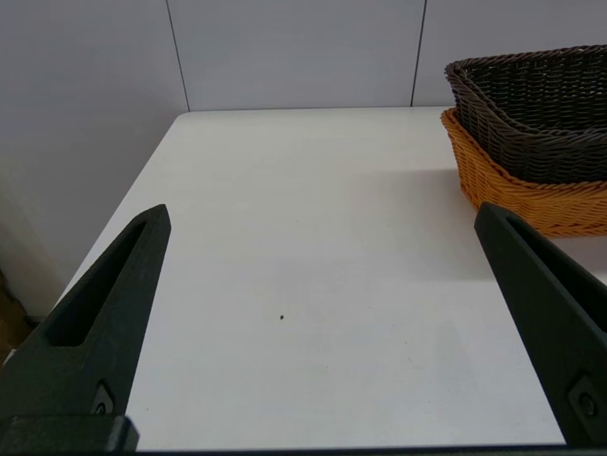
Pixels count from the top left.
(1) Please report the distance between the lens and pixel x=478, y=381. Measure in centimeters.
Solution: Pixel x=478, y=381 sits about 31.5 cm away.
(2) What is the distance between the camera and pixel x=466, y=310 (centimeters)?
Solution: Pixel x=466, y=310 sits about 37.1 cm away.
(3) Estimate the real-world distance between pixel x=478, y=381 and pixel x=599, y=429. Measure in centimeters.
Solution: Best guess: 26.9 cm.
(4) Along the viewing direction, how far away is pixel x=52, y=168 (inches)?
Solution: I'd say 29.7 in.
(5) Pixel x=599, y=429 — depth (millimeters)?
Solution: The camera is 73 mm from pixel x=599, y=429.
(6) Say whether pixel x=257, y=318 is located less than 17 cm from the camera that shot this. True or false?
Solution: False
